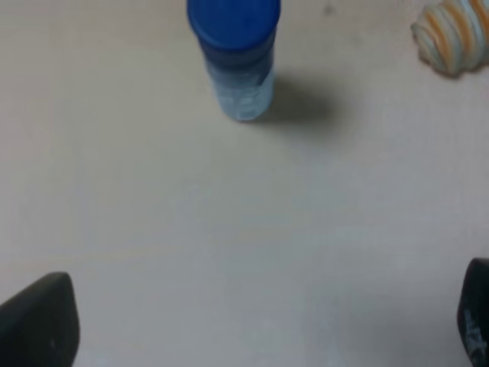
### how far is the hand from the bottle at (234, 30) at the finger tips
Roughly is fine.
16 cm

